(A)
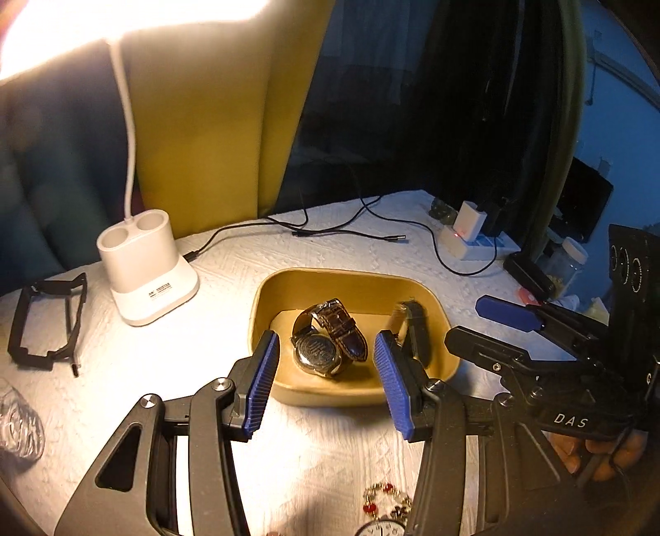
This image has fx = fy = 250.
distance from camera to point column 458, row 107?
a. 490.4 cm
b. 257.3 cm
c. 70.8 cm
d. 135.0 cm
c
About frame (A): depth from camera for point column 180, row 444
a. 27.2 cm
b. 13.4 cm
b
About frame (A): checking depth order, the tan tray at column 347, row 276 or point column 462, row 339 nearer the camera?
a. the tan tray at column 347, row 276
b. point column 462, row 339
b
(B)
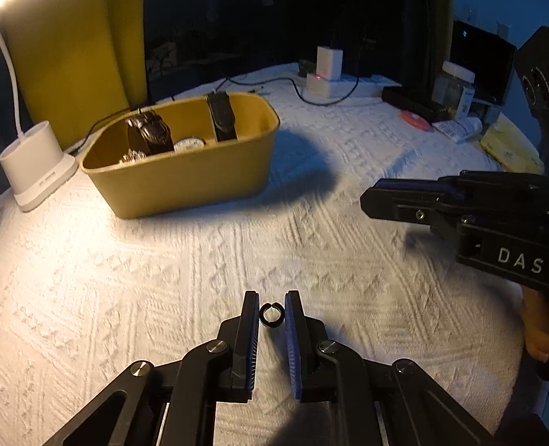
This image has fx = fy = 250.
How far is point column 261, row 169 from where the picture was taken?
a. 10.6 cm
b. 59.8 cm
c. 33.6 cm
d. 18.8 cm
d
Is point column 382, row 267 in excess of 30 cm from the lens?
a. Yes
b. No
b
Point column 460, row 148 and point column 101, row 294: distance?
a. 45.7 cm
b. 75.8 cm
a
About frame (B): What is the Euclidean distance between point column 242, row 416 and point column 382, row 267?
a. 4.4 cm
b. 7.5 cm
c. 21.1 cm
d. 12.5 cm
d
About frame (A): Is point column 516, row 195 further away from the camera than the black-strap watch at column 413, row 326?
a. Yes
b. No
a
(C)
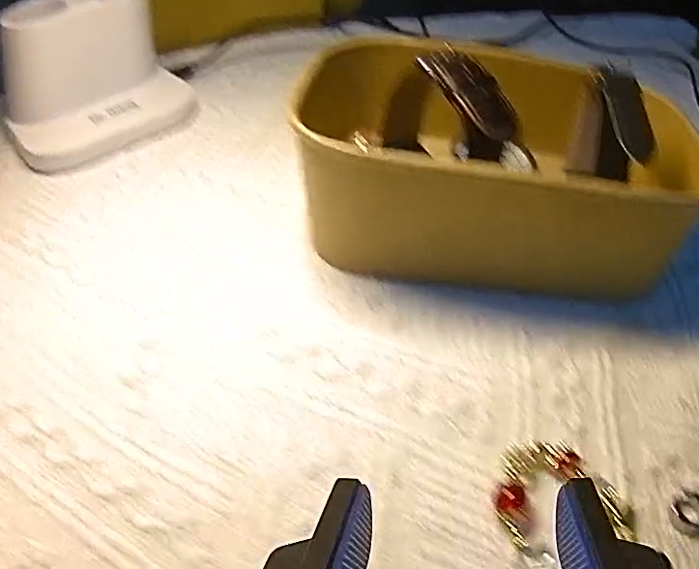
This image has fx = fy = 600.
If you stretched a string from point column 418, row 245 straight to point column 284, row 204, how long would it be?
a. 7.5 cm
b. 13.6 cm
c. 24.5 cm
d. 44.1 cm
a
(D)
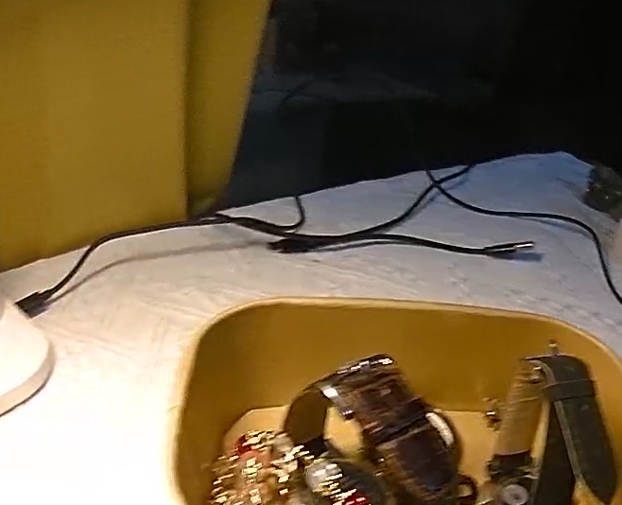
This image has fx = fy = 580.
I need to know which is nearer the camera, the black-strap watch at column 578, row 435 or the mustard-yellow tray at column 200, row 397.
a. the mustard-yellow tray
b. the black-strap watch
b
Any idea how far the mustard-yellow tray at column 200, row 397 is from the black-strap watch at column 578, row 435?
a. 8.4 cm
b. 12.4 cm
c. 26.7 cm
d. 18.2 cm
b
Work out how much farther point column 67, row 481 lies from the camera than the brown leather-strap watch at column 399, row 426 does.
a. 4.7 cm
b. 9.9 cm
a
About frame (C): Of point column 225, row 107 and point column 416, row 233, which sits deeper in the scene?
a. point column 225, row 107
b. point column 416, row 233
a
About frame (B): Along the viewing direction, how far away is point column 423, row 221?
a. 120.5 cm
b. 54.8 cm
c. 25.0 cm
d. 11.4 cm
d
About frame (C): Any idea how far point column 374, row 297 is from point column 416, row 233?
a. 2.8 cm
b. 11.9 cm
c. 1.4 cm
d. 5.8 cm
a
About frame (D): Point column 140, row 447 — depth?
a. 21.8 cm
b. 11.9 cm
a
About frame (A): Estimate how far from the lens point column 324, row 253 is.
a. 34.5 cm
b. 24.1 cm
a
